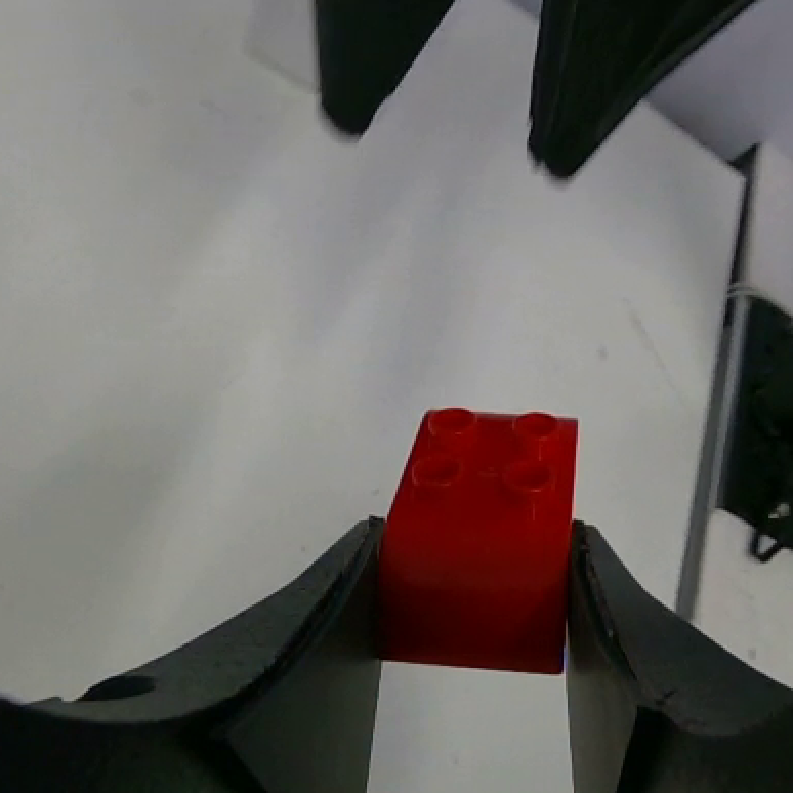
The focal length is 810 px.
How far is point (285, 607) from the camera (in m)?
0.10
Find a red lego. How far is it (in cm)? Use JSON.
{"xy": [476, 535], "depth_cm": 13.1}
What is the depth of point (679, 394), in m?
0.56
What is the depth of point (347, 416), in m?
0.42
